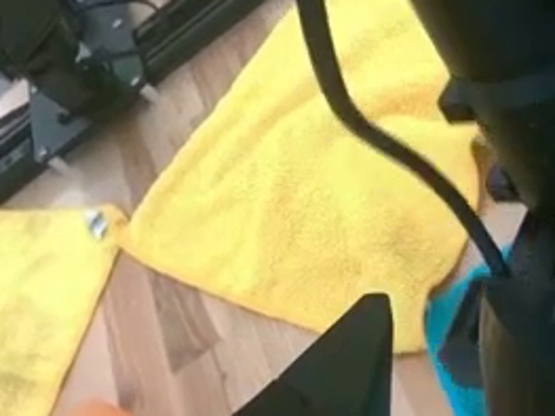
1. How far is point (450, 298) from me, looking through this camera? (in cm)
36.0 cm
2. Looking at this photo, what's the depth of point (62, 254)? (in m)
0.582 m
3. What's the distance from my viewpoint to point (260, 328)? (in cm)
43.1 cm
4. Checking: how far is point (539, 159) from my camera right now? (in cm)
20.7 cm
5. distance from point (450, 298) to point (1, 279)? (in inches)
16.1 in
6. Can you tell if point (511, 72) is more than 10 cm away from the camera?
Yes
